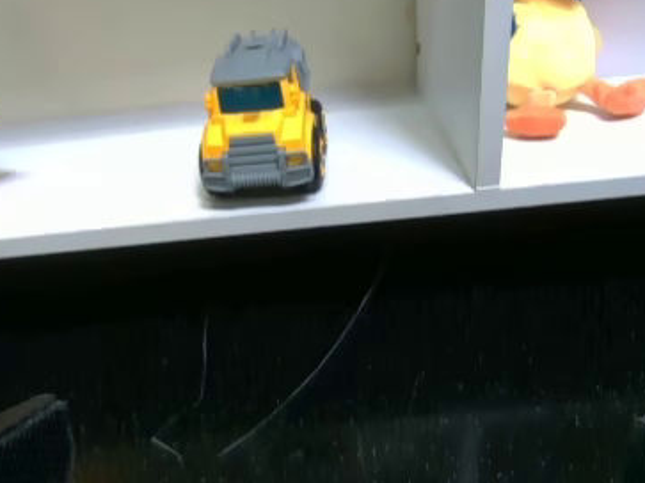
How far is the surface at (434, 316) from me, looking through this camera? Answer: 35.3cm
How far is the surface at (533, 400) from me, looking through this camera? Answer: 28.9cm
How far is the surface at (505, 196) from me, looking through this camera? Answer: 29.3cm
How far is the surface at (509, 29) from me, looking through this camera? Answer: 25.4cm
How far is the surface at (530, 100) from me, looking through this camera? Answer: 34.9cm
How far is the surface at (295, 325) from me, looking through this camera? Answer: 36.0cm
